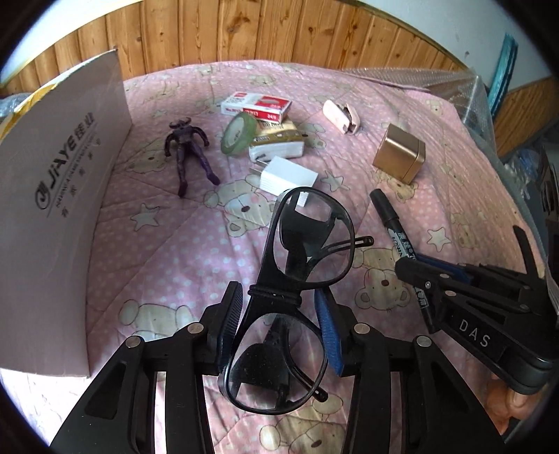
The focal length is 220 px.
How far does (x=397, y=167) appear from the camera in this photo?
0.691 ft

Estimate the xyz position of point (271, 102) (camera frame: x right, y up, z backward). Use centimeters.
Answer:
(-0.5, 13.5, -19.6)

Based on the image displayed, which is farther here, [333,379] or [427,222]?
[427,222]

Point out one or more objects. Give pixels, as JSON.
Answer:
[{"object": "fragile glasses", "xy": [307, 241]}]

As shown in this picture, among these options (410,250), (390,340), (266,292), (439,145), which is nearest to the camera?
(390,340)

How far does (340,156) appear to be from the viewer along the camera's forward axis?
0.747 ft

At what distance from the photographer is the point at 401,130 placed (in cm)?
20.4

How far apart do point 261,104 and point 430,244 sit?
0.722ft

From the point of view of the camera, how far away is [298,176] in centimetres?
17.3

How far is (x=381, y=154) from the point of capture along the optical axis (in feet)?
0.692

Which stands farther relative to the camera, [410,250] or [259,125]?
[259,125]

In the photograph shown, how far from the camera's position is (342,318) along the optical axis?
0.084m

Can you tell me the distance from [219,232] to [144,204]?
2.98 inches

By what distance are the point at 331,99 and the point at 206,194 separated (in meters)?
0.288

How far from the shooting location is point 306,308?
0.138m

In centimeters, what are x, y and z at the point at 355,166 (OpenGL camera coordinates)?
(8.8, 7.2, -22.1)

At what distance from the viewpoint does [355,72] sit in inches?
17.32

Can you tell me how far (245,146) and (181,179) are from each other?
2.59 inches
